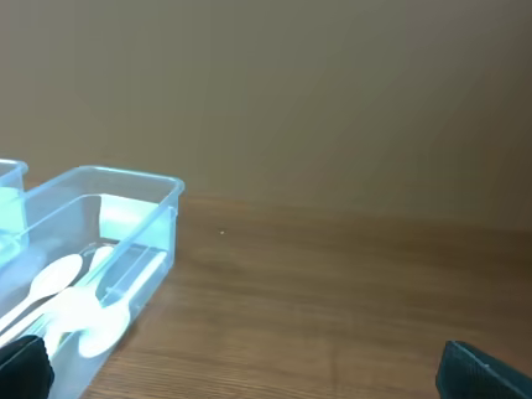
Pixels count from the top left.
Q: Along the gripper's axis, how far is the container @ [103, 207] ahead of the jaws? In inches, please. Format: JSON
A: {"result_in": 14.0}
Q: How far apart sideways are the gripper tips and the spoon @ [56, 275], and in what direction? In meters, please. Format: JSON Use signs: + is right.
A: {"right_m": -0.193}
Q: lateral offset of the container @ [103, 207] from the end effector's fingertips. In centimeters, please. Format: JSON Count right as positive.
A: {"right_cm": -16.7}
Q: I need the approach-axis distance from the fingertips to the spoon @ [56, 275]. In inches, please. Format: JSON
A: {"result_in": 10.6}
